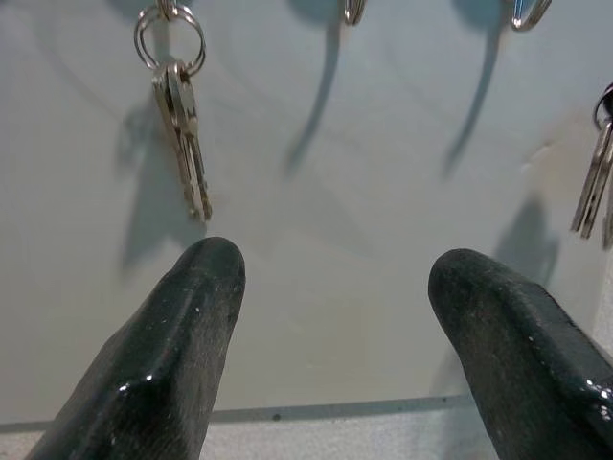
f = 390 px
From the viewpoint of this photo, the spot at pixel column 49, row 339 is 16.5 cm away.
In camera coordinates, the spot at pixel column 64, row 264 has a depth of 15.8 cm.
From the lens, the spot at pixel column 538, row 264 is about 17.7 cm away.
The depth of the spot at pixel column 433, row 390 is 19.3 cm.
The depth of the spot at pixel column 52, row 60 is 13.8 cm.
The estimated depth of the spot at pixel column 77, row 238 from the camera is 15.6 cm.
